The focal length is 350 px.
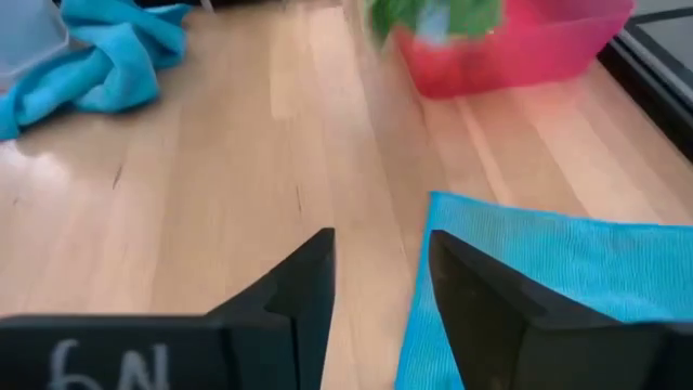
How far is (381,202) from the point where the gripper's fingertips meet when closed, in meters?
0.176

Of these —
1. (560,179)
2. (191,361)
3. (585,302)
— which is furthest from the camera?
(560,179)

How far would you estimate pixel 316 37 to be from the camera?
416 mm

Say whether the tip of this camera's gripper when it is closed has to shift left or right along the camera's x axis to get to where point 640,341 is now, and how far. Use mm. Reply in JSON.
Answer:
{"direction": "right", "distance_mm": 21}

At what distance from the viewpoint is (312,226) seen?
27.7cm

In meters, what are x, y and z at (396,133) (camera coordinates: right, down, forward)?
(0.048, -0.057, 0.323)

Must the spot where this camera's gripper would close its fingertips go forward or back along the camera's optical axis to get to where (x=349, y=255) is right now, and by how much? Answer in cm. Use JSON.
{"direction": "forward", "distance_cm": 15.2}

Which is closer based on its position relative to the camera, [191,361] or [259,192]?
[191,361]

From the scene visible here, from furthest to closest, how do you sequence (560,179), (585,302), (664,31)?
(664,31)
(560,179)
(585,302)

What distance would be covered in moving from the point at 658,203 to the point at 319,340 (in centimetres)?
30.6

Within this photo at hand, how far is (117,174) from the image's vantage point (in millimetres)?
323

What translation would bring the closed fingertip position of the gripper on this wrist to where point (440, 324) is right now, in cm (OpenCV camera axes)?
(5.1, 6.5, 11.7)

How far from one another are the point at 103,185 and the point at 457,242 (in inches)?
13.15

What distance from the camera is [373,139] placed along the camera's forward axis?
321mm

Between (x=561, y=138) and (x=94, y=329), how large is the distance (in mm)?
352

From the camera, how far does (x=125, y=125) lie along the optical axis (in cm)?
36.0

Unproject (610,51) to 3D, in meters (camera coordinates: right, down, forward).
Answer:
(0.261, -0.142, 0.343)

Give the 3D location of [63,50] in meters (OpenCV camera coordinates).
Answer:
(-0.331, -0.171, 0.410)

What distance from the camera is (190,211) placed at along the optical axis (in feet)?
0.966

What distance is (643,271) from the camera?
0.233 meters

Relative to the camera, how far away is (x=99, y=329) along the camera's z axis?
0.115 ft

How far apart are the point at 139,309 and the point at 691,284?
0.371 meters

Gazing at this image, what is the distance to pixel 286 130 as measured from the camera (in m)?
0.336

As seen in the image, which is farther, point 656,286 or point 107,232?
point 107,232

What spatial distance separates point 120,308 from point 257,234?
109 mm

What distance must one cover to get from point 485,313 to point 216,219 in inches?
10.04

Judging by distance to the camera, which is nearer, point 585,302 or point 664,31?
point 585,302
